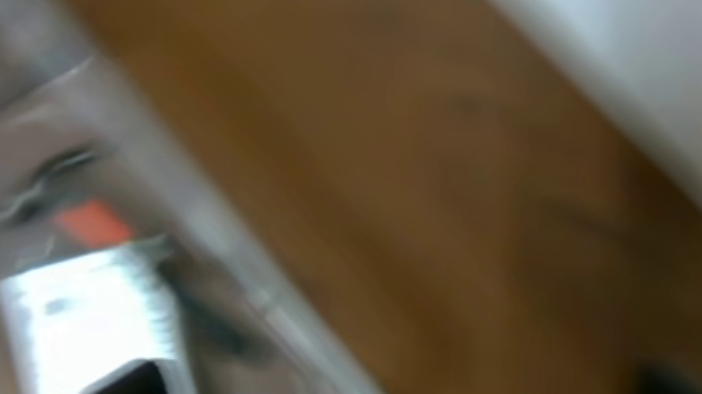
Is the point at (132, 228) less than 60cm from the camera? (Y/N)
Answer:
Y
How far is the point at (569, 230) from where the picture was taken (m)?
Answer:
0.398m
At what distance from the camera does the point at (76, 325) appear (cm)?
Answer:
32.9cm
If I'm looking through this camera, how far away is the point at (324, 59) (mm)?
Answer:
405mm
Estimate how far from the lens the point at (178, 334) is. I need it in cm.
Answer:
35.4cm
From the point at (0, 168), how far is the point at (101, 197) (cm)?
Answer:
6.3cm
